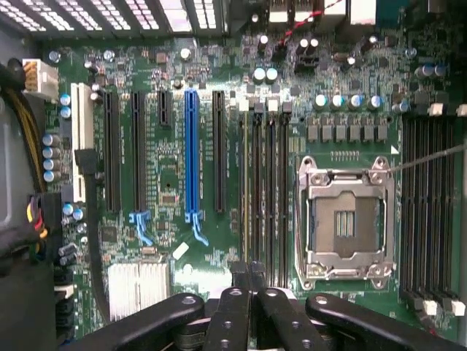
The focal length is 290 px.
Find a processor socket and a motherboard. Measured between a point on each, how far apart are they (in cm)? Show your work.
Processor socket: pixel (344, 208), depth ≈ 21.7 cm
Motherboard: pixel (250, 146), depth ≈ 21.8 cm
Difference in the image plane ≈ 8.6 cm
Depth difference = 21.8 − 21.7 = 0.1 cm
Distance = √(difference in the image plane² + depth difference²) = √(8.6² + 0.1²) = 8.6 cm
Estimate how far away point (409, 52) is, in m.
0.214
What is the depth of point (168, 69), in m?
0.218
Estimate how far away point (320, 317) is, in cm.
9.5
